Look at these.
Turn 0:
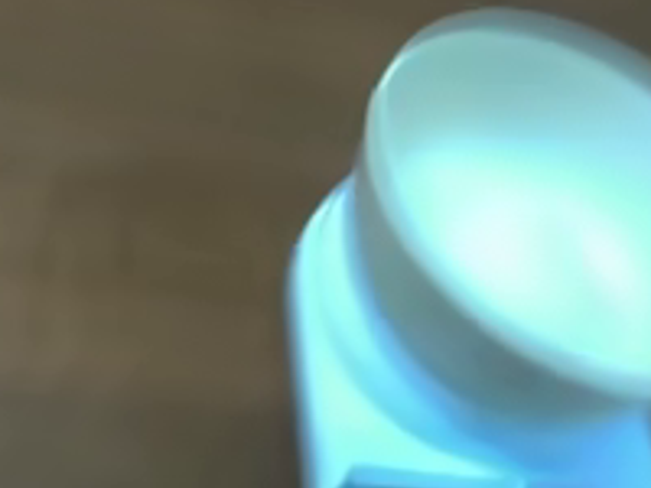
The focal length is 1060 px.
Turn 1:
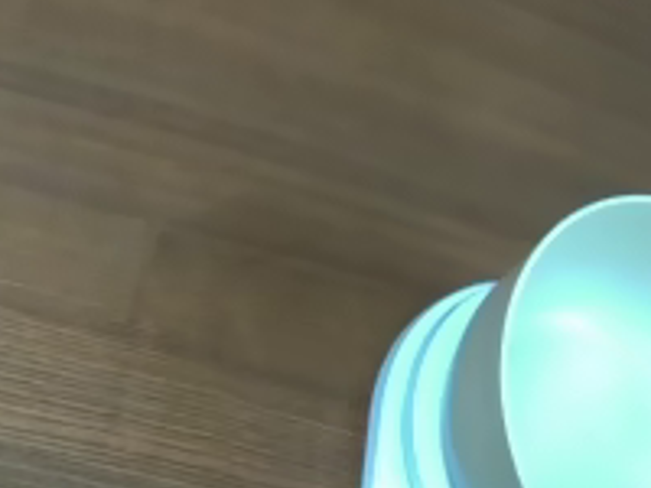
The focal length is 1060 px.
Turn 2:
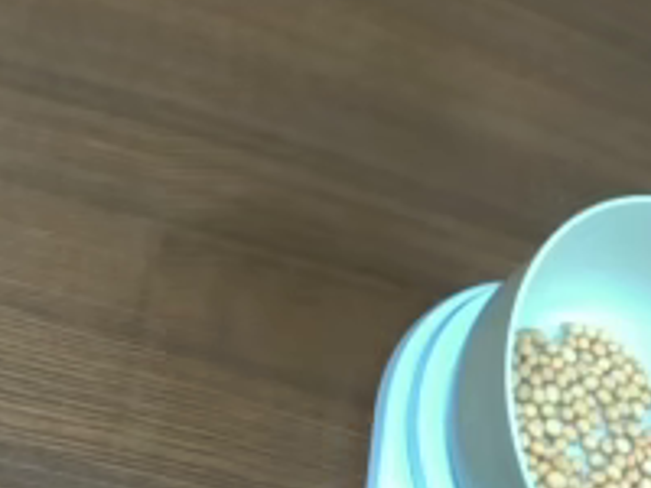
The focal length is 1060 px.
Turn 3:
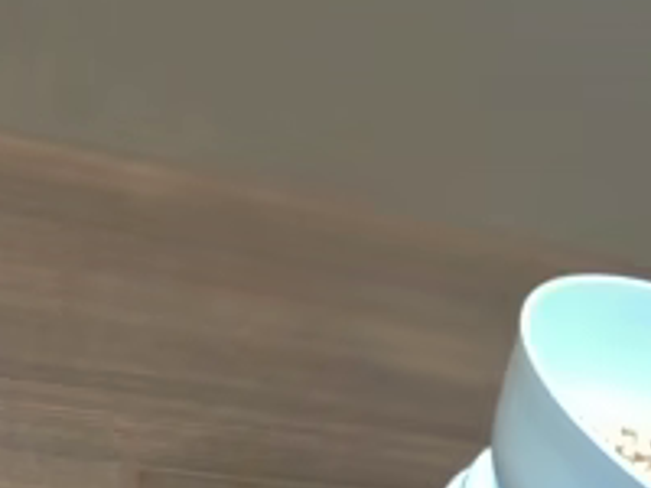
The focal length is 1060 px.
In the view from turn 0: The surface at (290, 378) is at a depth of 43.1 centimetres.
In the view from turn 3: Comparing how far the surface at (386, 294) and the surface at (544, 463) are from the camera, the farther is the surface at (386, 294).
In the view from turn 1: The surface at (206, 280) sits 43.2 centimetres from the camera.
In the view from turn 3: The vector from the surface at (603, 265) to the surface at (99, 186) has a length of 34.0 centimetres.
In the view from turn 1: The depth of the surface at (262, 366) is 42.9 centimetres.
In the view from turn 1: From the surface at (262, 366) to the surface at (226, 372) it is 1.6 centimetres.
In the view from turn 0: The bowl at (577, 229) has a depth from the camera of 47.3 centimetres.
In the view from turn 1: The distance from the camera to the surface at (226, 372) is 42.1 centimetres.
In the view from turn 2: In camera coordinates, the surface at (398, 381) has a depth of 42.9 centimetres.
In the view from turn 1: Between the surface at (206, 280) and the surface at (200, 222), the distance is 2.6 centimetres.
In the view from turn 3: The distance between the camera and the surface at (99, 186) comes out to 57.4 centimetres.
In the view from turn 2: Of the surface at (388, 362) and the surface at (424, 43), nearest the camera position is the surface at (388, 362).
